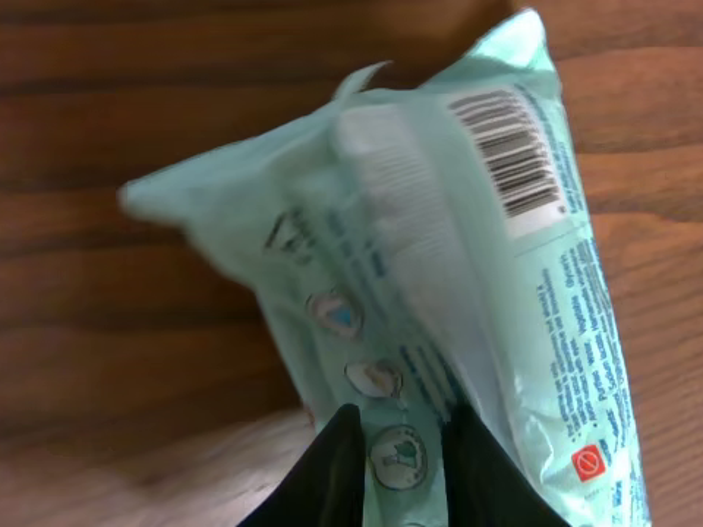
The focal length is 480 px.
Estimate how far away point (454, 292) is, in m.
0.08
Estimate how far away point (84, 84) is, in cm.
8.7
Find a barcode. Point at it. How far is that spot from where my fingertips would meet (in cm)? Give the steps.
Where the fingertips would meet: pixel (395, 432), depth ≈ 9.5 cm
Barcode: pixel (492, 114), depth ≈ 8.5 cm
Forward = object depth − fingertip depth = 8.5 − 9.5 = -1.0 cm
Right of the fingertips ≈ 1.8 cm
Down from the fingertips ≈ -6.0 cm
Distance = √(forward² + right² + down²) = √((-1.0)² + 1.8² + (-6.0)²) = 6.3 cm
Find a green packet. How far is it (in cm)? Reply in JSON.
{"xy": [391, 214], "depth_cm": 7.8}
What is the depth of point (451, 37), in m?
0.10
